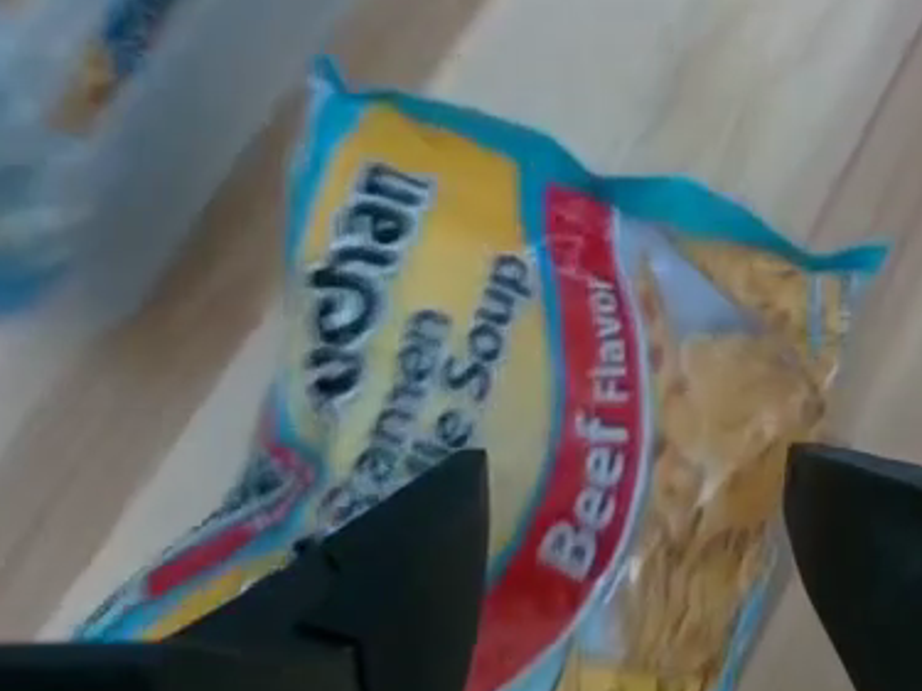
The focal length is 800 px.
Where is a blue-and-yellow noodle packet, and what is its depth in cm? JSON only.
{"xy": [551, 313], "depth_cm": 13.8}
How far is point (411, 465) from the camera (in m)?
0.124
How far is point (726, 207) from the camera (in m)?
0.169
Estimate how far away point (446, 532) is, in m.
0.080
